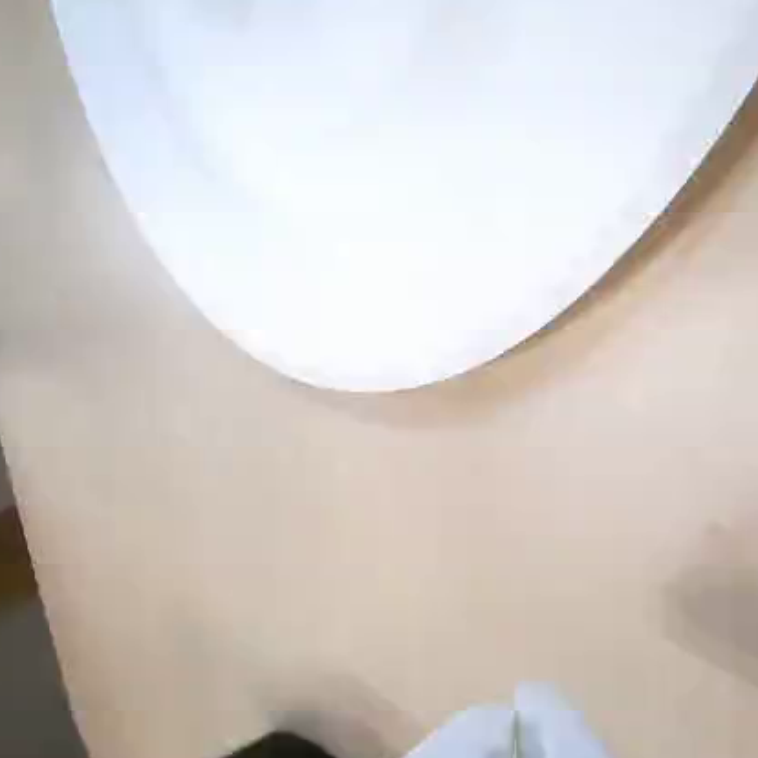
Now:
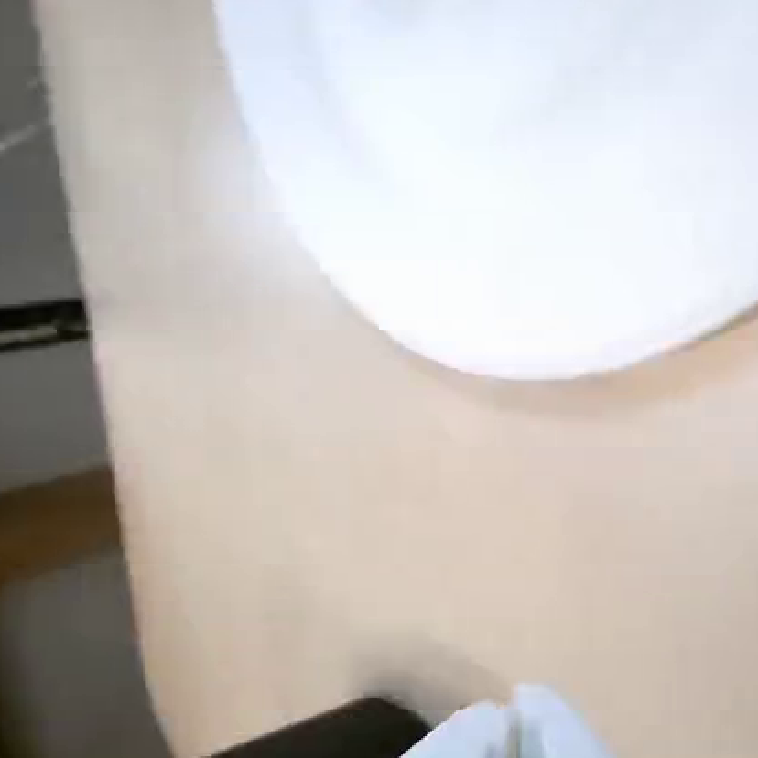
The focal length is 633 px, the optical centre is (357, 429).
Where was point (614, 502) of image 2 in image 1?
[476, 517]
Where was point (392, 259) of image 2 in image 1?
[244, 275]
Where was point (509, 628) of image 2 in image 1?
[399, 653]
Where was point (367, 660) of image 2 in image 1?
[275, 694]
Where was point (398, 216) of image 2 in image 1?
[245, 230]
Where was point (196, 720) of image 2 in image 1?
out of view
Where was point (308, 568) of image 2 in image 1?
[211, 602]
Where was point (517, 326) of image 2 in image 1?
[362, 340]
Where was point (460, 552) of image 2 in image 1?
[346, 576]
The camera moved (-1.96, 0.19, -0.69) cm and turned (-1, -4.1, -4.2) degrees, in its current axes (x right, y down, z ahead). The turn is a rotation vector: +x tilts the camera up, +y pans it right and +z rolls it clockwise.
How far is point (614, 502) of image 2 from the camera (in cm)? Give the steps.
Same point in image 1: (476, 517)
Lens distortion: small
Without the rotation = (476, 517) rotated by (1, 4.1, 4.2) degrees = (517, 517)
Parallax in x = 517 - 614 = -97 px
Pixels from centre = 517 - 357 = 160 px
Depth = (focal length · move right - pixels from centre · move ahead) / parallax = (633 · (-1.96) - 160 · (-0.69)) / (-97) = (-1240.68 - (-110.4)) / (-97) = -1130.28 / (-97) = 11.7 cm
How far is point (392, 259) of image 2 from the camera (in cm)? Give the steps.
Same point in image 1: (244, 275)
Lens distortion: small
Without the rotation = (244, 275) rotated by (1, 4.1, 4.2) degrees = (302, 259)
Parallax in x = 302 - 392 = -90 px
Pixels from centre = 302 - 357 = -55 px
Depth = (focal length · move right - pixels from centre · move ahead) / parallax = (633 · (-1.96) - (-55) · (-0.69)) / (-90) = (-1240.68 - 37.95) / (-90) = -1278.63 / (-90) = 14.2 cm
